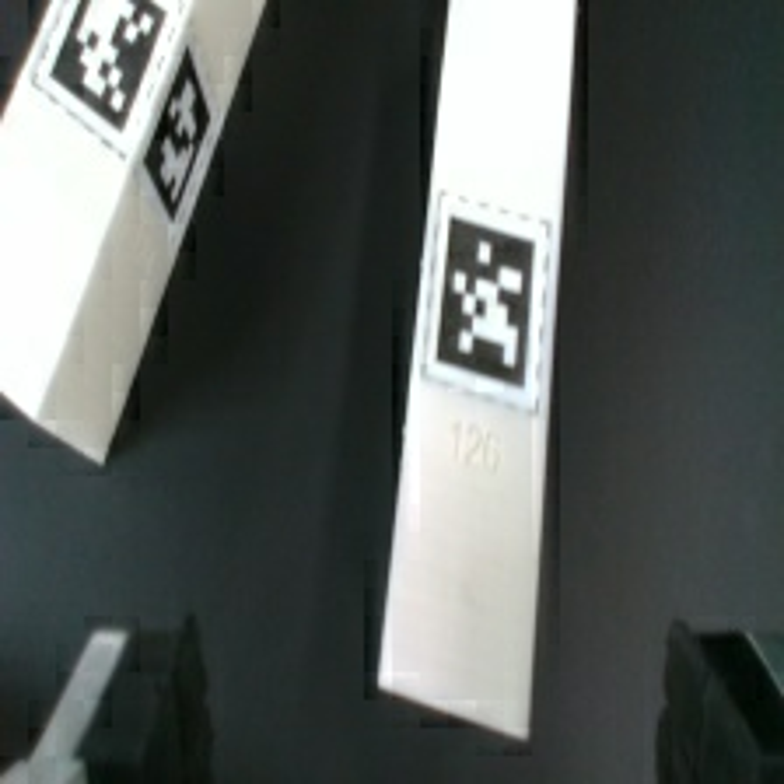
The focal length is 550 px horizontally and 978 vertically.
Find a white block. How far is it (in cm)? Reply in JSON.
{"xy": [463, 579], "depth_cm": 11.5}
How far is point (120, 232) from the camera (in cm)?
12.9
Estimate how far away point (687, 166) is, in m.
0.165
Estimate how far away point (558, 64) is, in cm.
13.4
